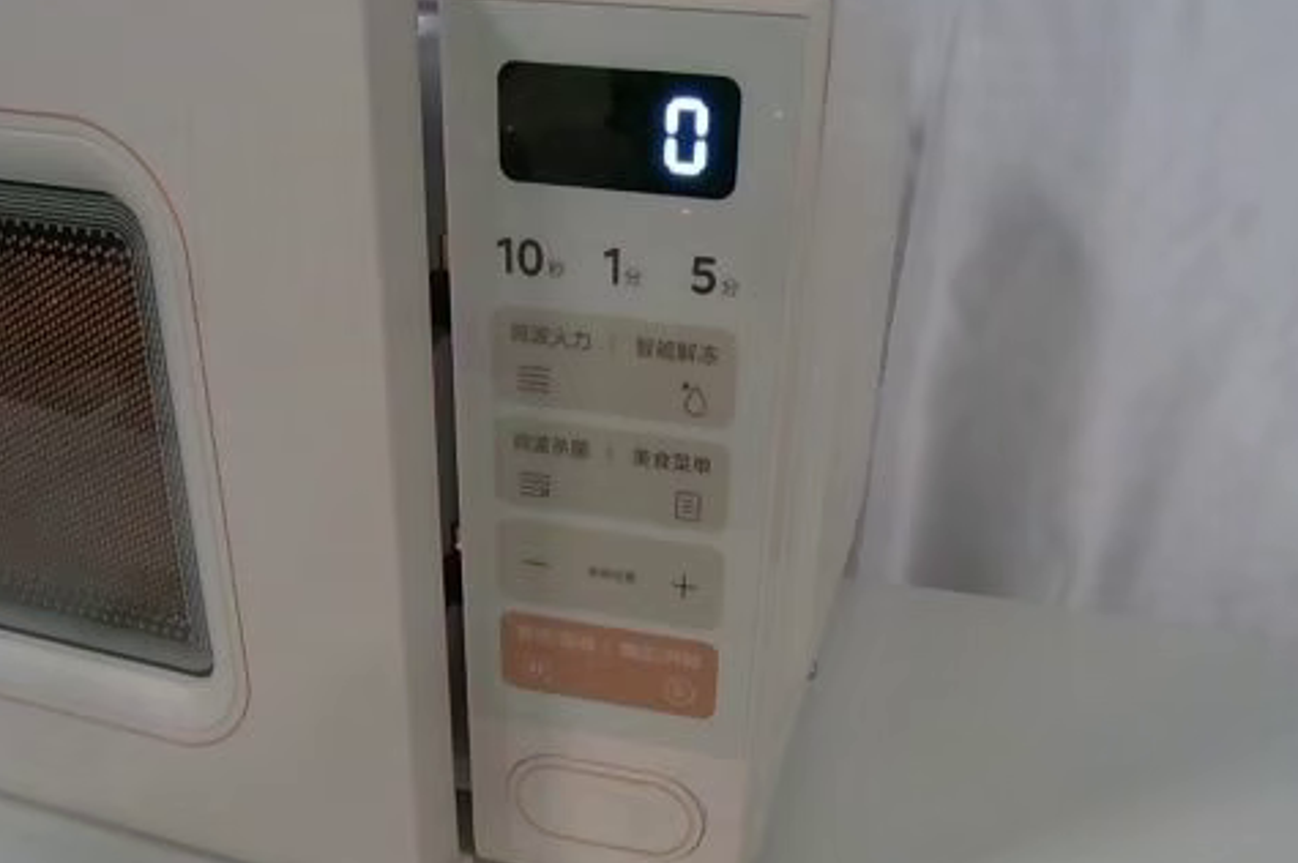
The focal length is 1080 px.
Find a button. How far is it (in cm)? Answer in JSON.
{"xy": [608, 809], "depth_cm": 30.5}
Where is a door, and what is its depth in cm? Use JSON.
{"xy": [296, 342], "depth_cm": 24.6}
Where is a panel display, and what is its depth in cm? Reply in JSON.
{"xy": [689, 129], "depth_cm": 22.3}
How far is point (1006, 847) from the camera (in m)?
0.369
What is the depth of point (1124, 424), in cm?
57.3
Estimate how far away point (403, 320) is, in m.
0.247
